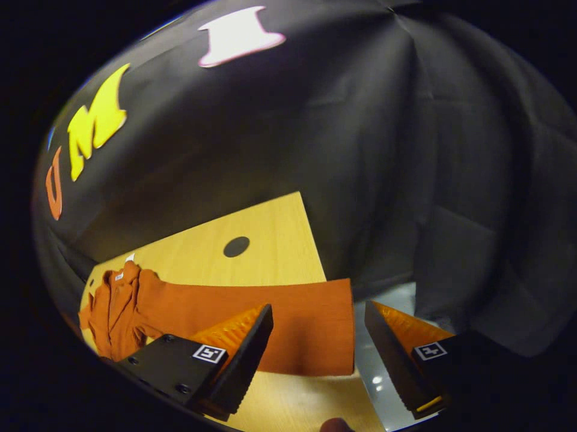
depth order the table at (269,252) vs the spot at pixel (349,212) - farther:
The spot at pixel (349,212)
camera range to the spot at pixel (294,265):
10 in
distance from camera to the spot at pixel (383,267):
25 in
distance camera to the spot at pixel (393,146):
16 in
